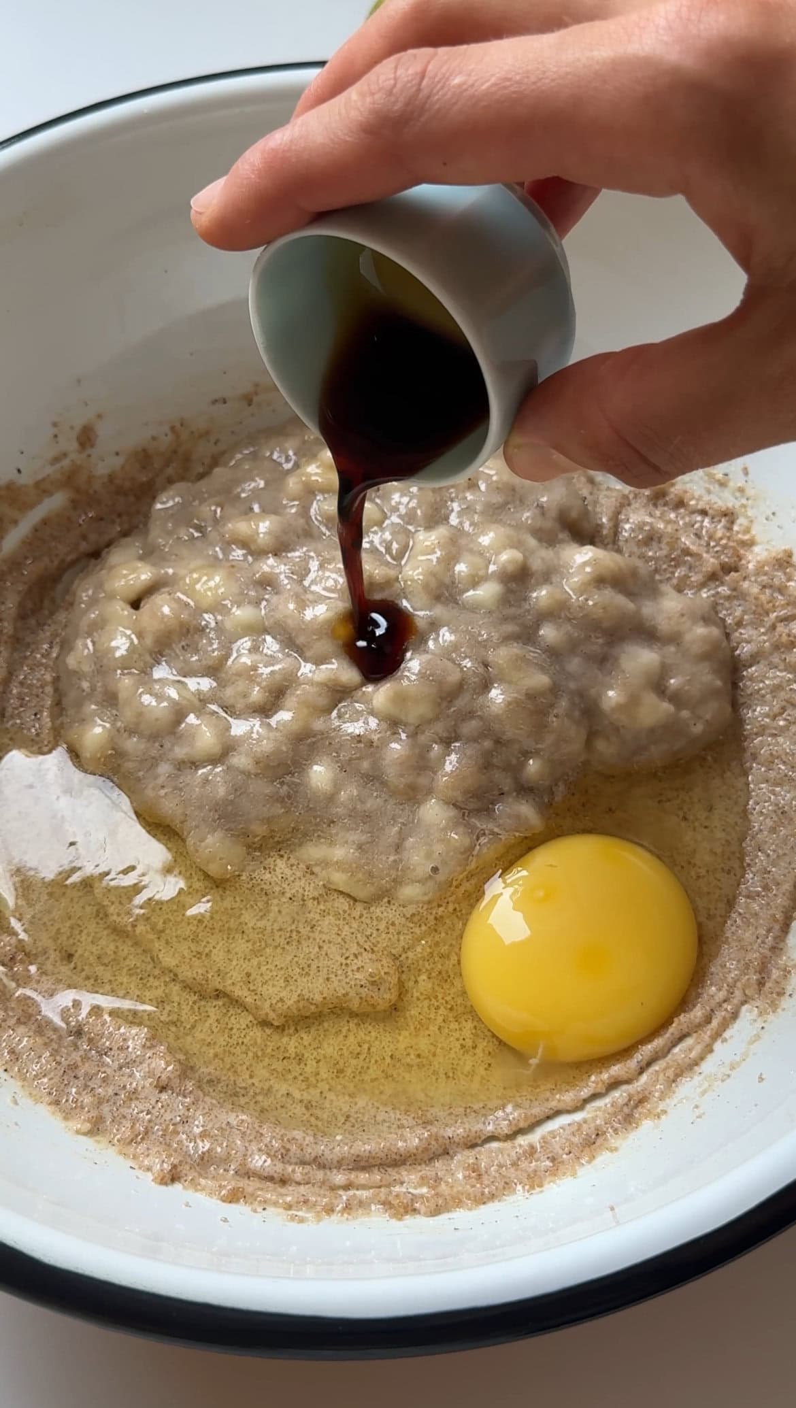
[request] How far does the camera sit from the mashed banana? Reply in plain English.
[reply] The estimated depth of the mashed banana from the camera is 0.263 m.
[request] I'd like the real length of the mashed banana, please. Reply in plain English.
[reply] The physical length of the mashed banana comes to roughly 0.120 m.
